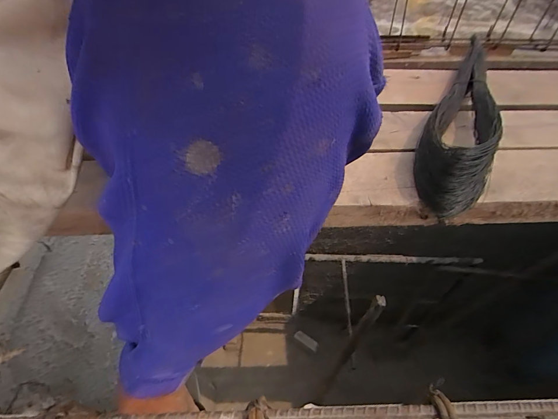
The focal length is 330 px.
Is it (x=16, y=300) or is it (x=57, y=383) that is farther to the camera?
(x=57, y=383)

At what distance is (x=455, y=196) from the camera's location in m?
0.410

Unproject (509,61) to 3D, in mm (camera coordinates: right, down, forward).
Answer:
(897, -576, 1278)

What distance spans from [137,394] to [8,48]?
31.9cm

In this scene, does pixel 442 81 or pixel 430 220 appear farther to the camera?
pixel 442 81

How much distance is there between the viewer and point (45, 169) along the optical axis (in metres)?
0.198

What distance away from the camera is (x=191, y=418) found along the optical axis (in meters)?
0.297

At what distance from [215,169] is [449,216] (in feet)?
1.335

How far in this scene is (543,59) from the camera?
1.191m

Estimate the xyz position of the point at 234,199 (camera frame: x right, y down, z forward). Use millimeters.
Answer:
(-15, -3, 107)

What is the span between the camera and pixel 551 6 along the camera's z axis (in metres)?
1.602

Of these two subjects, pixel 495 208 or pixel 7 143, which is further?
pixel 495 208

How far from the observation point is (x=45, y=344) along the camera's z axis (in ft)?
2.674

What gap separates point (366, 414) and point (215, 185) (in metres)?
0.288

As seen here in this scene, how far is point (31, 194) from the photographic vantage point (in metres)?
0.196

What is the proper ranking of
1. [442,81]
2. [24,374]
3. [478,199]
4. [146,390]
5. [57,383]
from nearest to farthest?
[146,390] → [478,199] → [442,81] → [24,374] → [57,383]

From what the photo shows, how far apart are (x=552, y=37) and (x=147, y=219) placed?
5.917 ft

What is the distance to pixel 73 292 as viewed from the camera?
0.926m

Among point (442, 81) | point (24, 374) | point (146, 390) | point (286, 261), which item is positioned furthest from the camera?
point (24, 374)

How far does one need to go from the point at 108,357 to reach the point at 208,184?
1263 mm

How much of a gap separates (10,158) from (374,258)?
2197 mm

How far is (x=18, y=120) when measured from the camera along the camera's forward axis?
172 millimetres

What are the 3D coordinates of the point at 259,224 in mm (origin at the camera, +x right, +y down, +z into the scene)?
(-7, 5, 116)
